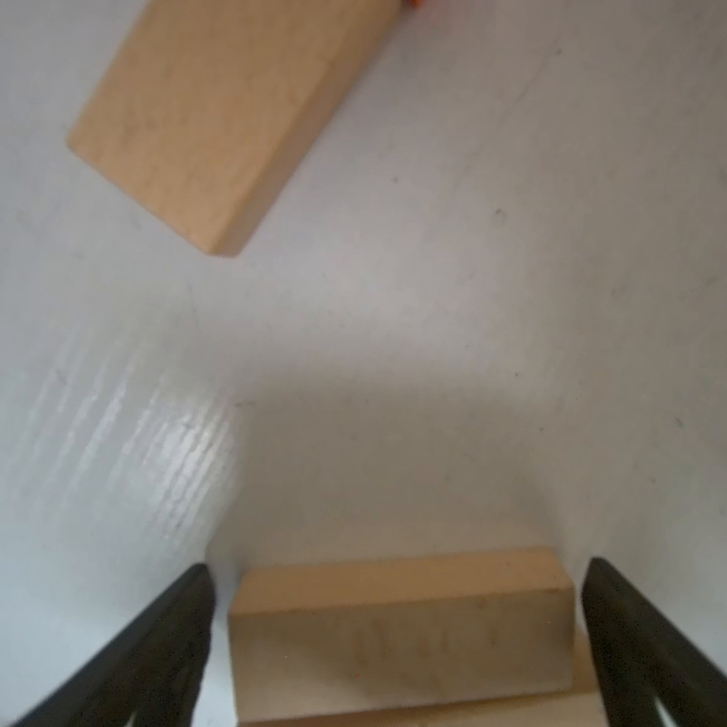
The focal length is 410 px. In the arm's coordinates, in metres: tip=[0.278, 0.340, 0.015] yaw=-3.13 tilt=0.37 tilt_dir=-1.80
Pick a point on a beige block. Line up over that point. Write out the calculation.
Beige block: at (399, 635)
Spot straight below the gripper: (388, 590)
Error right in the picture ~ 0.001 m
Error up in the picture ~ -0.003 m
Picture right, in the arm's axes = (cos(yaw), sin(yaw)) = (cos(-3.13), sin(-3.13)) = (-1.000, -0.012)
Picture up, in the arm's axes = (-sin(yaw), cos(yaw)) = (0.012, -1.000)
Move = error right * picture right + error up * picture up = 0.001 * (-1.000, -0.012) + (-0.003) * (0.012, -1.000) = (-0.001, 0.003) m
New position = tip + move = (0.278, 0.340) + (-0.001, 0.003) = (0.277, 0.343) m
Length of the move = sqrt((-0.001)**2 + 0.003**2) = 0.003 m
Already lined up (within 0.02 m)? 0.003 < 0.02, so yes
